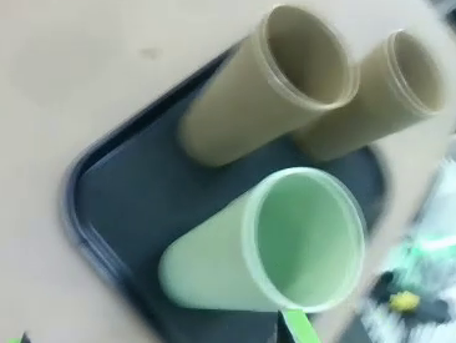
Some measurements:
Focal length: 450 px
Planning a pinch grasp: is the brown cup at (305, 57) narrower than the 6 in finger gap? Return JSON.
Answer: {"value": true}
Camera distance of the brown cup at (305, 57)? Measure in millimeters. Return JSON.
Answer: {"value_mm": 350}
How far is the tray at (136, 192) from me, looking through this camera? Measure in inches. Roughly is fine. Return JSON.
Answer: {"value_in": 16}
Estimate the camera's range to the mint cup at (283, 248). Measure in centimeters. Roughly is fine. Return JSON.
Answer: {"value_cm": 33}
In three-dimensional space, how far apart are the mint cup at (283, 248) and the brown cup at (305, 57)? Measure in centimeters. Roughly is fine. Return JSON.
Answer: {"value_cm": 15}
